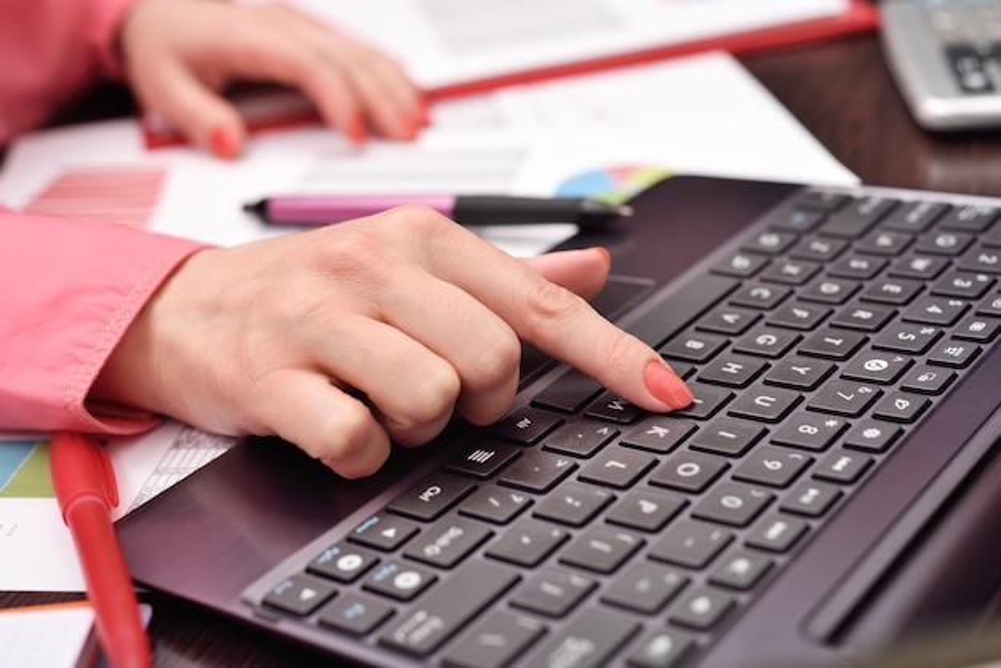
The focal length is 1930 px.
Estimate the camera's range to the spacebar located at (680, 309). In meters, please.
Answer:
0.641 meters
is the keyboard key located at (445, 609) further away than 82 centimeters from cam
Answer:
no
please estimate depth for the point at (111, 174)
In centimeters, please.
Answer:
87.4 centimeters
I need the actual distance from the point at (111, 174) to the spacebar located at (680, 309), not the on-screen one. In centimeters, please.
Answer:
33.8 centimeters
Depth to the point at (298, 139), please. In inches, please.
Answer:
35.5 inches
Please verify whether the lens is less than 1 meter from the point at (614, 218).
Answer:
yes
